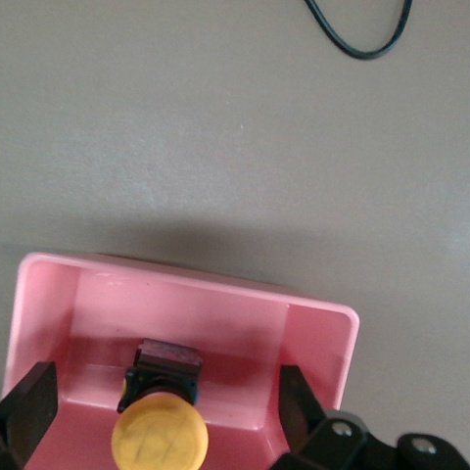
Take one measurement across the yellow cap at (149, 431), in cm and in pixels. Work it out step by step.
True size ~ 3.7 cm
Opposite edges: (114, 431), (207, 431)
Apparent size = 207 - 114 = 93 px
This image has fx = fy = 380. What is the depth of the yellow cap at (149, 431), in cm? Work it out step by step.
Distance from the camera = focal length * true size / apparent size = 380 * 3.7 / 93 = 15.1 cm
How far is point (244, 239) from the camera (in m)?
0.227
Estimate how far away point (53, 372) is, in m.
0.148
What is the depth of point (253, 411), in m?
0.234
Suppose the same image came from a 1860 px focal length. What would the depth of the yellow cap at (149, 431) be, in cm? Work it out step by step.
Distance from the camera = focal length * true size / apparent size = 1860 * 3.7 / 93 = 74.0 cm
